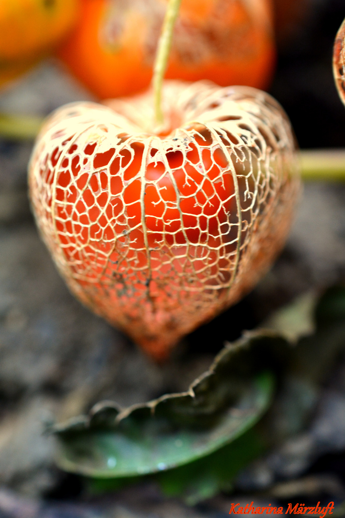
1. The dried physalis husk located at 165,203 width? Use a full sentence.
For the dried physalis husk located at 165,203, the width is 4.6 centimeters.
